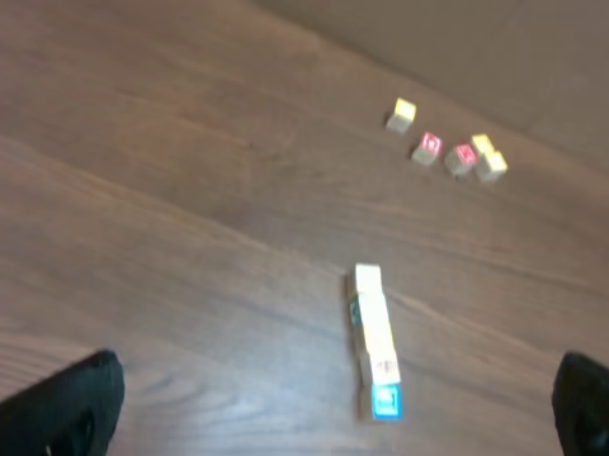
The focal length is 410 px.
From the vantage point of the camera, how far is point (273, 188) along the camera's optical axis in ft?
1.642

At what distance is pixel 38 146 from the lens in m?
0.450

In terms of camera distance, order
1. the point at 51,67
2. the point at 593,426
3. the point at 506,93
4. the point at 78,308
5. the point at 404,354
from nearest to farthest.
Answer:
the point at 593,426 → the point at 78,308 → the point at 404,354 → the point at 51,67 → the point at 506,93

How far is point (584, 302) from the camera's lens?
546mm

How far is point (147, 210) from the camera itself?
1.472 feet

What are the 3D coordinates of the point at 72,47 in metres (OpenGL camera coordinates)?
(-0.280, 0.220, -0.517)

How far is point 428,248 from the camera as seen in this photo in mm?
519

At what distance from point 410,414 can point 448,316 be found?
0.126 metres

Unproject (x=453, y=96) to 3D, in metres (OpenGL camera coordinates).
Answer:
(0.248, 0.218, -0.667)

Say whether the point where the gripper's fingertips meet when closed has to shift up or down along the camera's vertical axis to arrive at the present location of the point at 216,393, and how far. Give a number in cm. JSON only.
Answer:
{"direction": "down", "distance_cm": 11.9}

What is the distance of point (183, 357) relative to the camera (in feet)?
1.290

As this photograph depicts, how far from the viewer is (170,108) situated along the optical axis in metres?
0.514

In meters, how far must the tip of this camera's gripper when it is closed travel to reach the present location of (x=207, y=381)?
0.328

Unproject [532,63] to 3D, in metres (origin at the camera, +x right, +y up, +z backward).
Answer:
(0.336, 0.243, -0.582)

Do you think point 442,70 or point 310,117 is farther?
point 442,70

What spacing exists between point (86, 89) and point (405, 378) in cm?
48.9

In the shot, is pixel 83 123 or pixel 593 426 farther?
pixel 83 123

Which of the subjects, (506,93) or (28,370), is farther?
(506,93)

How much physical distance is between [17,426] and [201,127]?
1.575ft

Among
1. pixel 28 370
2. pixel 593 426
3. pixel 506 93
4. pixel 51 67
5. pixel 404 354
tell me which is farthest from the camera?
pixel 506 93

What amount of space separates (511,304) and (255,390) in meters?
0.340

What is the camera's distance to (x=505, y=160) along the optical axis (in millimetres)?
633

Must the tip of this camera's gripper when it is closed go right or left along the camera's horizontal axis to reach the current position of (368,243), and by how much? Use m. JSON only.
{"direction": "right", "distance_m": 0.073}

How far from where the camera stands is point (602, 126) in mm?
624

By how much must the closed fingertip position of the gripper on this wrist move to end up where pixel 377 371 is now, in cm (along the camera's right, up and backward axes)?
(6.6, -10.8, -30.6)

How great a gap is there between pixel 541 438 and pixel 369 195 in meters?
0.346

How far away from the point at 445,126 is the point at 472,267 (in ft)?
0.779
